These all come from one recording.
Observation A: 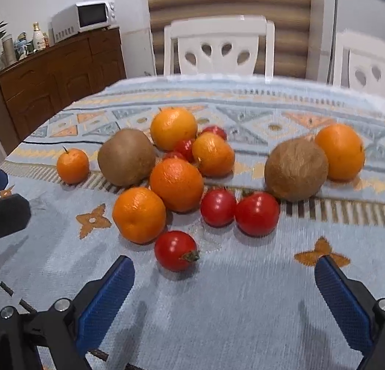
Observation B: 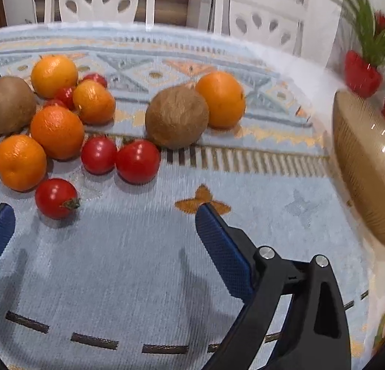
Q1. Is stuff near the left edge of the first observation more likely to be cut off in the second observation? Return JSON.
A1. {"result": "yes"}

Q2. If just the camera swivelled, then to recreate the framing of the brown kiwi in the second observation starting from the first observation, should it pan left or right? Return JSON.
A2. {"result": "right"}

